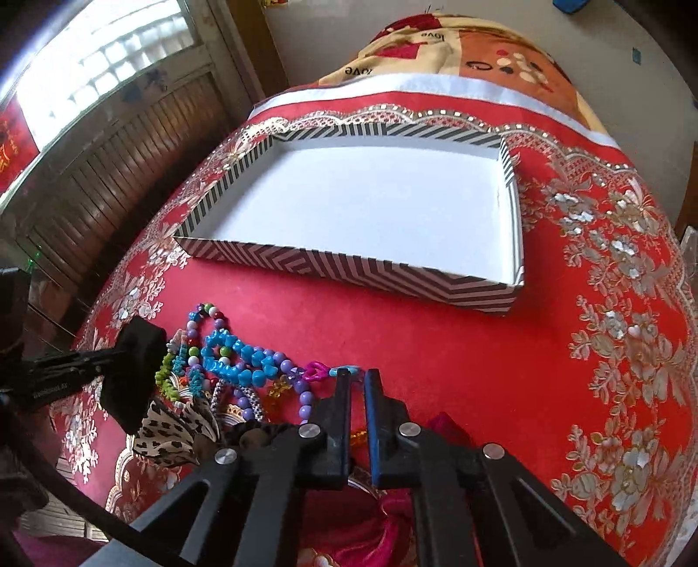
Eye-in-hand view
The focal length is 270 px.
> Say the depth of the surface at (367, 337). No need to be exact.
181 millimetres
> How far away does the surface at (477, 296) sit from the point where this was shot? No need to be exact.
158 millimetres
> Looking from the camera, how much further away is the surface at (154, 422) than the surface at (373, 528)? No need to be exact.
34 millimetres
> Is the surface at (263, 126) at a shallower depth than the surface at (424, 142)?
no
